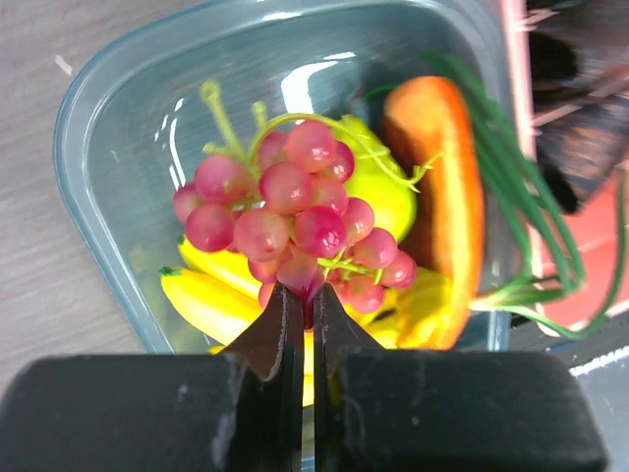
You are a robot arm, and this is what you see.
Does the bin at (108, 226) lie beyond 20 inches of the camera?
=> no
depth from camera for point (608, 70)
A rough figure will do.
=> about 8 inches
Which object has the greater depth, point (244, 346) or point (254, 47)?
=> point (254, 47)
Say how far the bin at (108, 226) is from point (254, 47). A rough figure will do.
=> about 5 inches
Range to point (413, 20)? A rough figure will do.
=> about 8 inches
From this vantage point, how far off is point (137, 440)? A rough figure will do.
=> about 1 inch
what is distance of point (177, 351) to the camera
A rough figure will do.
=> about 10 inches
